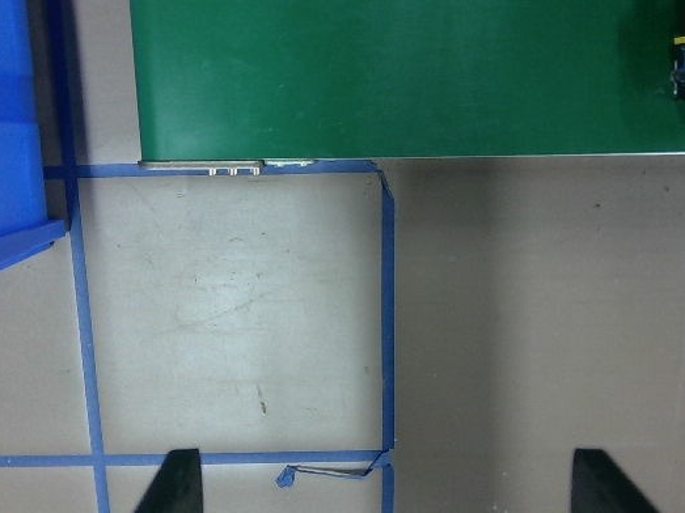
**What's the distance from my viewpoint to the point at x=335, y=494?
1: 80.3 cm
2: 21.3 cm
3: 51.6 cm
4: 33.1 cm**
3

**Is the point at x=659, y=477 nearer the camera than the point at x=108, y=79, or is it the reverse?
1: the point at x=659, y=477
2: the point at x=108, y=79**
2

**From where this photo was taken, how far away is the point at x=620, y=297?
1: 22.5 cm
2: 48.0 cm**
2

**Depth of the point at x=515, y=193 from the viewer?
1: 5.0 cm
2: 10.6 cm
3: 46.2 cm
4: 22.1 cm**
3

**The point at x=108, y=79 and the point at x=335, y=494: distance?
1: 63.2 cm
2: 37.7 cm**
2

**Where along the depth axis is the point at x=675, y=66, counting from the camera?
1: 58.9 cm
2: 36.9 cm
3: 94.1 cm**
2

